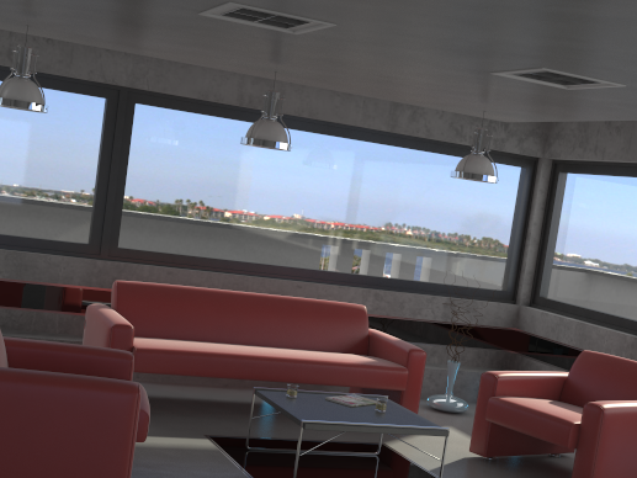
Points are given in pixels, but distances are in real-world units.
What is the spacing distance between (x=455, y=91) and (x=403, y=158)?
9.12 feet

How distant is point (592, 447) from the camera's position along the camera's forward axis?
7.23 meters

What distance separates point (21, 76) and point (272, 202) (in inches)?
124

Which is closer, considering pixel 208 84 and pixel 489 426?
pixel 489 426

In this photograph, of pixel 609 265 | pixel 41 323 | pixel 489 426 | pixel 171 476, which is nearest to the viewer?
pixel 171 476

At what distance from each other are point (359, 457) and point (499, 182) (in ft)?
13.9

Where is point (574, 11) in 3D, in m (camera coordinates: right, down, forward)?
(1.01, -0.89, 4.34)

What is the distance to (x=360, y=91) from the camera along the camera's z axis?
8783mm

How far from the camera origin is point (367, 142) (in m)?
10.4

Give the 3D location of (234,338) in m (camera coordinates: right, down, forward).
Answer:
(-0.69, 0.82, 8.98)

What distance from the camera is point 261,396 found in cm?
727

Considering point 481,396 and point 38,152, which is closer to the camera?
point 481,396

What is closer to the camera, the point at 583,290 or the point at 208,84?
the point at 208,84

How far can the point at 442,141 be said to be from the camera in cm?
1058

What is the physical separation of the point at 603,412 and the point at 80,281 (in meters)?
4.57

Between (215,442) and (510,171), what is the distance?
4876mm

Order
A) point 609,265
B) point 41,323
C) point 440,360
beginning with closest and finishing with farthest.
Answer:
point 41,323 → point 609,265 → point 440,360

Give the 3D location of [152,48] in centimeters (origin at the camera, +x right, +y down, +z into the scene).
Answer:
(-118, -134, 785)

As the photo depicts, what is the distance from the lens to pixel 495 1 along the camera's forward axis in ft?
14.3

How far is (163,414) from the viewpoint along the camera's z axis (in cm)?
814

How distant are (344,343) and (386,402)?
2.16 meters

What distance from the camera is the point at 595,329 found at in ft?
32.2

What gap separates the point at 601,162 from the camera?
10.2 metres
